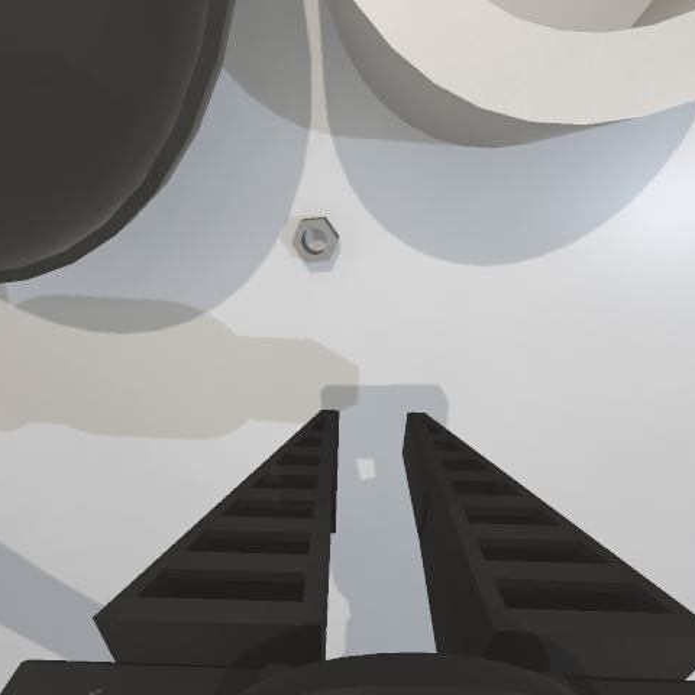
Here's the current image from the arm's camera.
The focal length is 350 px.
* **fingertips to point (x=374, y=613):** 16 cm.
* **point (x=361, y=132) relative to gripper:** Left by 0 cm, up by 9 cm and forward by 3 cm.
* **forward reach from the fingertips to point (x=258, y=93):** 3 cm.
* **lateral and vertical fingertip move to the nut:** Left by 2 cm and up by 5 cm.
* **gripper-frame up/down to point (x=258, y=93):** Up by 10 cm.
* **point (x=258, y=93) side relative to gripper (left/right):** Left.
